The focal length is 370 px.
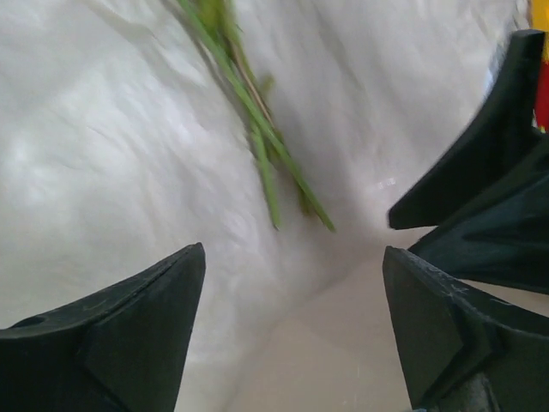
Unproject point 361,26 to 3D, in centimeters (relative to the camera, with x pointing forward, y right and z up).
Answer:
(29.8, 7.2, 14.7)

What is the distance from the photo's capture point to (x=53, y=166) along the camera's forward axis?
0.18 metres

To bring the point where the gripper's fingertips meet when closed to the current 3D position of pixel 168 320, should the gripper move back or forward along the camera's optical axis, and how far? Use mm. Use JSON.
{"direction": "back", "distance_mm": 39}

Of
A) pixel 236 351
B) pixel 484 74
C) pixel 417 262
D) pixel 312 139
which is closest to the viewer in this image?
pixel 417 262

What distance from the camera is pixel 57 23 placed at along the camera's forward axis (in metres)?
0.18

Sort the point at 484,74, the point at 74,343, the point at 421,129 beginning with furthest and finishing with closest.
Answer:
1. the point at 484,74
2. the point at 421,129
3. the point at 74,343

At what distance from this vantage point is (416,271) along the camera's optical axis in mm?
109

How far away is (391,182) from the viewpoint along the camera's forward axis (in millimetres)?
316

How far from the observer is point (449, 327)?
8.3cm

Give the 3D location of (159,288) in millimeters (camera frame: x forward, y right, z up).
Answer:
(103, -31, -23)

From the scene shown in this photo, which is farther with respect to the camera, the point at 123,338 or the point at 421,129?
the point at 421,129

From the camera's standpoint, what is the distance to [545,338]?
52 millimetres

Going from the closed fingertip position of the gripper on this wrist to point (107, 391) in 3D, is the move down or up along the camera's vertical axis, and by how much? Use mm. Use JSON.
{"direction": "down", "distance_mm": 17}

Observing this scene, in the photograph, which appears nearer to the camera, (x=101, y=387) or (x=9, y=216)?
(x=101, y=387)

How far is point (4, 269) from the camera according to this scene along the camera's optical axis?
0.577 feet

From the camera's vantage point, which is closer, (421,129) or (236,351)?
(236,351)

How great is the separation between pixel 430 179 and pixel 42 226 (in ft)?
0.65

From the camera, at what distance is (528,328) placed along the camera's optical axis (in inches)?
2.55

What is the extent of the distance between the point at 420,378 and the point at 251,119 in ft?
0.59

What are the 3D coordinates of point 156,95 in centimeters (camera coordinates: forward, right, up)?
(21.0, -6.5, 6.1)

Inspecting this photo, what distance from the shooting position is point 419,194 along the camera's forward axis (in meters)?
0.20

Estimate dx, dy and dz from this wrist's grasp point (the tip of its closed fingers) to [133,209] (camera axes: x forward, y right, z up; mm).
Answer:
(56, -84, 18)

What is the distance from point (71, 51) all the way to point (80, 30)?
0.47 inches

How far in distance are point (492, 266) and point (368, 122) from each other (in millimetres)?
170

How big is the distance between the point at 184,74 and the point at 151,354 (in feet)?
0.55

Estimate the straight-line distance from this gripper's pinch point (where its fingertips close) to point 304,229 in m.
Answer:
0.12

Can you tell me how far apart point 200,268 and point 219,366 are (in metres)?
0.12
